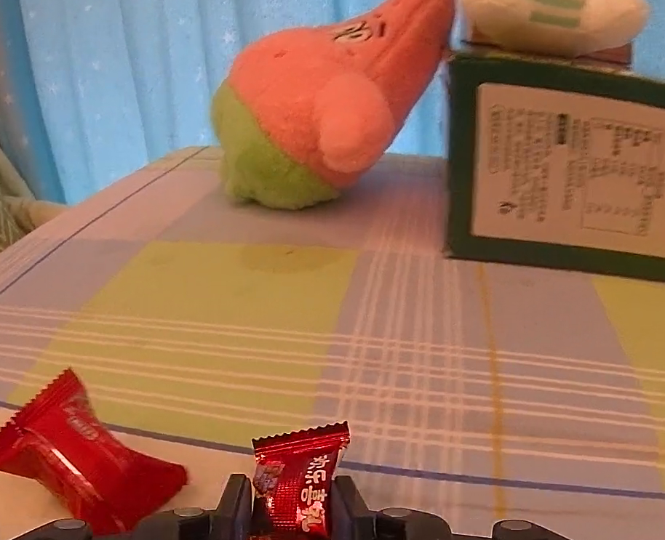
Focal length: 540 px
| pixel (523, 121) range from camera | 11.6 inches |
| pixel (431, 14) range from camera | 15.6 inches |
| pixel (228, 339) range from camera | 10.5 inches |
| pixel (324, 180) range from camera | 15.5 inches |
| pixel (589, 57) range from camera | 11.8 inches |
| pixel (333, 99) range from camera | 14.1 inches |
